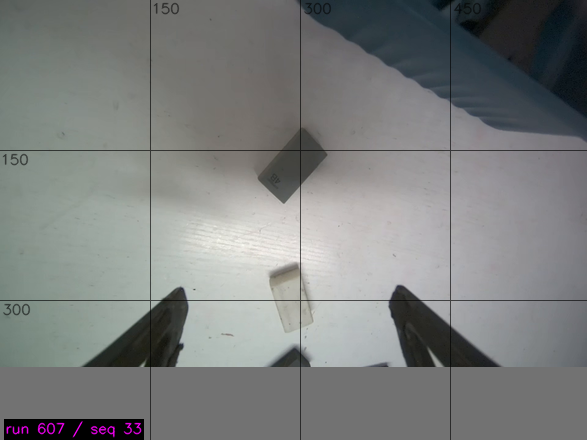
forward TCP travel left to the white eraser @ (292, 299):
4.1cm
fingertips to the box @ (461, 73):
13.1cm
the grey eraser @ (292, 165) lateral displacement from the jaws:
Right: 0.1cm
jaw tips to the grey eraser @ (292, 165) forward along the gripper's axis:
6.4cm
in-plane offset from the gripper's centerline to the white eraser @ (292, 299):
Right: 0.1cm, then down: 6.0cm
